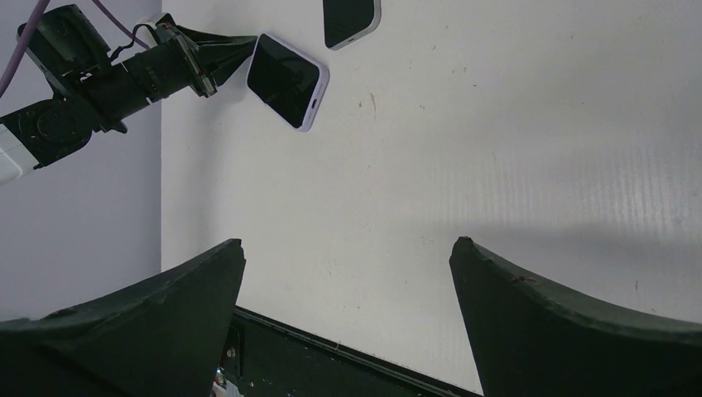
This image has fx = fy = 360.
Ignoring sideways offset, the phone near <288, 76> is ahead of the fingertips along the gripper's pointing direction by 286 mm.
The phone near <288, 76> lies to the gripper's left.
